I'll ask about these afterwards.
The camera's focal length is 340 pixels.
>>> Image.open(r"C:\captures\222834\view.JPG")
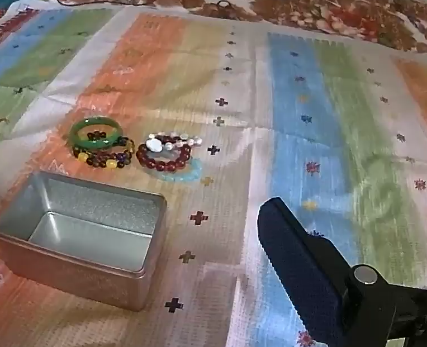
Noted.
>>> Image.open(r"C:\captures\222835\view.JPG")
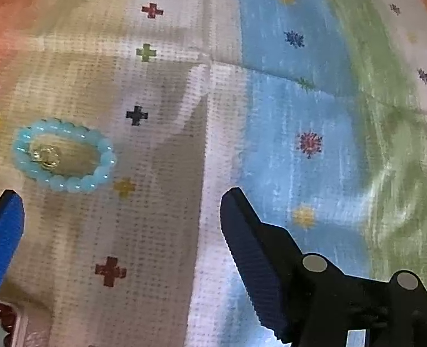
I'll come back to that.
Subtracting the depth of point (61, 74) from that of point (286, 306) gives -0.17 metres.
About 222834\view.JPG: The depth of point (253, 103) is 0.55 metres.
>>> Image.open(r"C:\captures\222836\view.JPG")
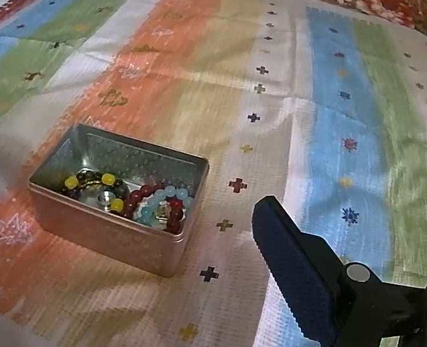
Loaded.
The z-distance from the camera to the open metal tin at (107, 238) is 0.28 metres.
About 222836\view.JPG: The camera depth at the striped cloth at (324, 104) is 0.49 metres.
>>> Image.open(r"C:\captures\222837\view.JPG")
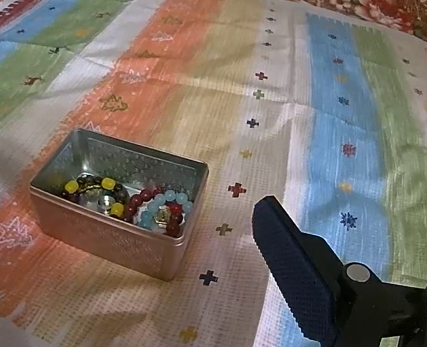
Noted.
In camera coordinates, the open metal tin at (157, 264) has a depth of 0.28 metres.
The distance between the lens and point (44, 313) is 0.24 metres.
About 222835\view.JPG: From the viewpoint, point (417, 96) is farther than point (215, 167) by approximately 0.09 metres.
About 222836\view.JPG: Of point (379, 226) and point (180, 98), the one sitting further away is point (180, 98).
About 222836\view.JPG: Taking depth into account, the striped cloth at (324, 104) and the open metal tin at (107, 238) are 0.37 metres apart.
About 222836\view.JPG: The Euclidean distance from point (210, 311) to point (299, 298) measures 0.20 metres.
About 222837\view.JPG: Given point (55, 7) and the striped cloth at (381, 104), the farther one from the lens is point (55, 7).
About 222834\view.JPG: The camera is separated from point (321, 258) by 0.09 metres.
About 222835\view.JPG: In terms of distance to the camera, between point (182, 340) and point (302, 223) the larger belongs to point (302, 223).
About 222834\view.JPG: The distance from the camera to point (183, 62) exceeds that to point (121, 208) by 0.29 metres.
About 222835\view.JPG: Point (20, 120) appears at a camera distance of 0.23 metres.
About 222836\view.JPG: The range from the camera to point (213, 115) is 0.45 metres.
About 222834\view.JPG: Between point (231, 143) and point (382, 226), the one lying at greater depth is point (231, 143).
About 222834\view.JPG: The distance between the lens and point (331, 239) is 0.39 metres.
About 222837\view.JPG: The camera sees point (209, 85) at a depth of 0.50 metres.
